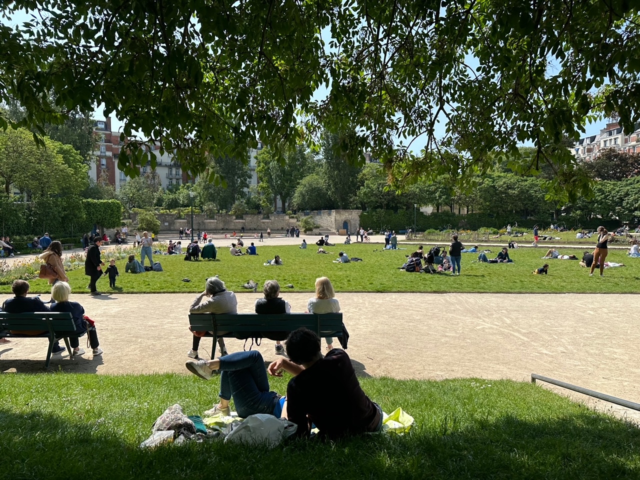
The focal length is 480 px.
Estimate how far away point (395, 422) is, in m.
3.977
